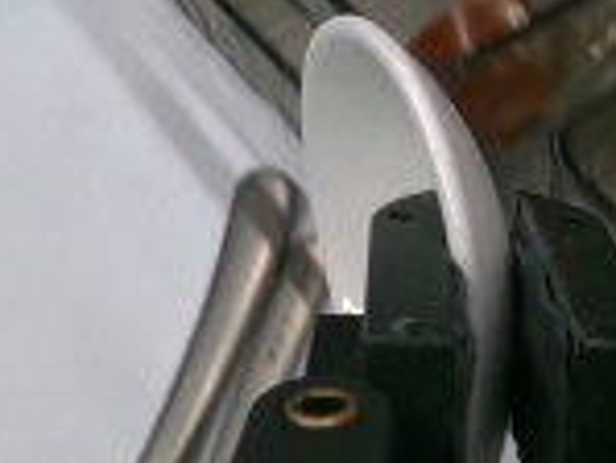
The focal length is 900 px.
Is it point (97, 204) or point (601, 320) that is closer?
point (601, 320)

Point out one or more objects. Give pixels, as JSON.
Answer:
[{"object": "spoon", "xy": [477, 22]}]

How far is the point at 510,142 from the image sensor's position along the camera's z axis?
19.6 cm

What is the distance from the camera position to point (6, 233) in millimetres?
253

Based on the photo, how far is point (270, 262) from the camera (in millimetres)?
230

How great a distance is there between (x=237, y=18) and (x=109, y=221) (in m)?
0.065

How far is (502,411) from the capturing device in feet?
0.291

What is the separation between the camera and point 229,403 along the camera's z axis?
211 mm

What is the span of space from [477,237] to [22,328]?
172 mm

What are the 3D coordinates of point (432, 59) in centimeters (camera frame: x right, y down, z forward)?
(3.7, -5.1, 26.3)

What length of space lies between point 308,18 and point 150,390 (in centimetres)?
9.5

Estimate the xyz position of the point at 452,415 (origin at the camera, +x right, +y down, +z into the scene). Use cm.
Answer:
(1.2, 1.5, 7.3)

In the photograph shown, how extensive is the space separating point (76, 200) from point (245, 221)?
52 mm

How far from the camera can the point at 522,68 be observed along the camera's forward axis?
0.175 metres

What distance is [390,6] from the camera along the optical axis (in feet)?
0.928

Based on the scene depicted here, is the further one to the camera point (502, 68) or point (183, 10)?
point (183, 10)

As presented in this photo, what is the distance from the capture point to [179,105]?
271 mm

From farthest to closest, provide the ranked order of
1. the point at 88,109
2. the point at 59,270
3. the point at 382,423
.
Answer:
the point at 88,109, the point at 59,270, the point at 382,423
